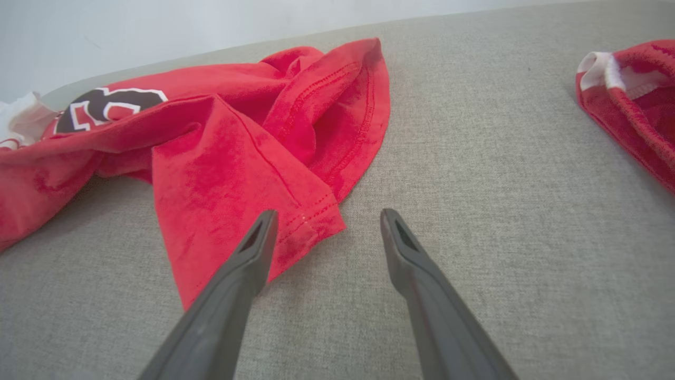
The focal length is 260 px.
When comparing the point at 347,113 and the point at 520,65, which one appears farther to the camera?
the point at 520,65

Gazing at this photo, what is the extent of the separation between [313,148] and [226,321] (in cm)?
10.2

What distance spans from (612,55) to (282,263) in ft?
0.67

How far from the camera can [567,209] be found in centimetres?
12.0

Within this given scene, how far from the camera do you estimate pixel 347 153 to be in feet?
0.52

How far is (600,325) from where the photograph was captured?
9.5 cm

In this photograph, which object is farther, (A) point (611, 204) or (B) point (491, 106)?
(B) point (491, 106)

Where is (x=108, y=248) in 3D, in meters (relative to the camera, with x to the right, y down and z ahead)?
(-0.142, 0.037, 0.157)

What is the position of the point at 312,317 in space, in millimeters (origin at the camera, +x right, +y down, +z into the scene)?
(-10, 57, 116)

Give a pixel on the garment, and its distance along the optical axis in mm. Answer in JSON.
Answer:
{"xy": [226, 174], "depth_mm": 128}

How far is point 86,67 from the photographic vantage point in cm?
59.7

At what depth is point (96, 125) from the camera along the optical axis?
137mm

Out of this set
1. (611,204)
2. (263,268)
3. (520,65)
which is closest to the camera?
(263,268)

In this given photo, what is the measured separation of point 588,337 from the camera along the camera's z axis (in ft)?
0.31

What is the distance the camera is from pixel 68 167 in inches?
5.70

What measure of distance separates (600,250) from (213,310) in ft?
0.50

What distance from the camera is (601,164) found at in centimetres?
12.9

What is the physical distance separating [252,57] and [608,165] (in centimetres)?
30.8
